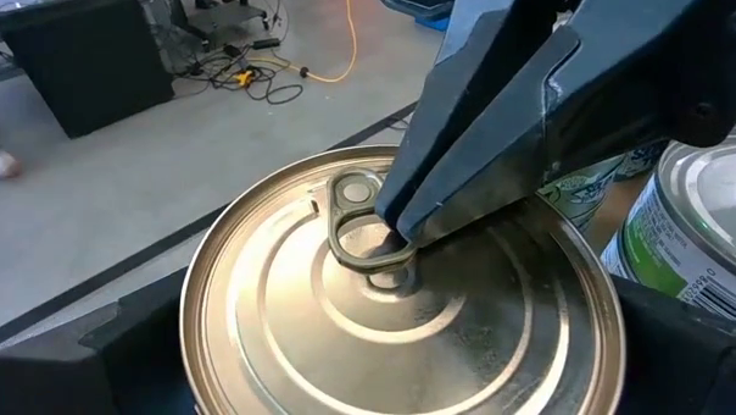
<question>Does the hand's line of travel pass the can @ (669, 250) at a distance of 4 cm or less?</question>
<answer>No.</answer>
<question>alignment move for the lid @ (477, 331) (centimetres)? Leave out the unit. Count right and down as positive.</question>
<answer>(1.9, 0.4)</answer>
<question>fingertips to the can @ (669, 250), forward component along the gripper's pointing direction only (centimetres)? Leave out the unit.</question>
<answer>1.2</answer>
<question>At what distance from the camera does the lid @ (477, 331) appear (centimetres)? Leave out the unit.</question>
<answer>9.1</answer>
